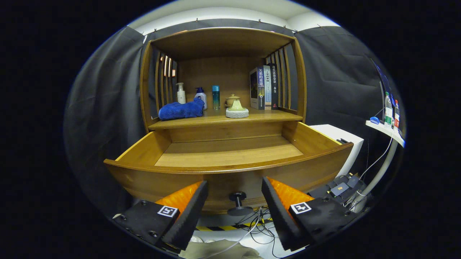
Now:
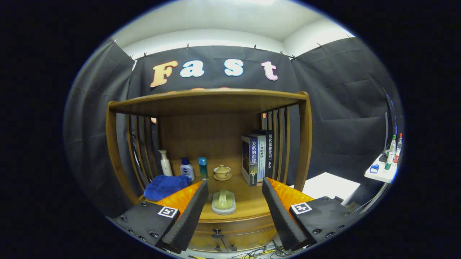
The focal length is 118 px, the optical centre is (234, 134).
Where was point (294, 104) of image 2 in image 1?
[288, 44]
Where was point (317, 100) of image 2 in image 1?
[318, 64]
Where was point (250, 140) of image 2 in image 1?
[257, 68]
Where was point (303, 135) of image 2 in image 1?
[296, 58]
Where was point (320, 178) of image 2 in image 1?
[323, 126]
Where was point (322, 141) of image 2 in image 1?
[323, 98]
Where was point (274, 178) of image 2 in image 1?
[280, 103]
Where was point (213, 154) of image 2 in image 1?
[224, 88]
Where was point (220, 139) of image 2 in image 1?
[231, 75]
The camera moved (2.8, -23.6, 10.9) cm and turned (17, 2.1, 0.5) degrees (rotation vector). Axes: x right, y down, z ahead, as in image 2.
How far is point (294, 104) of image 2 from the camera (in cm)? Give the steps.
Same point in image 1: (288, 44)
Lens distortion: too large to triangulate
Depth ≈ 34.5 cm
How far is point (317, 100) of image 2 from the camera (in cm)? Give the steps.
Same point in image 1: (318, 64)
Lens distortion: too large to triangulate
Depth ≈ 102.4 cm
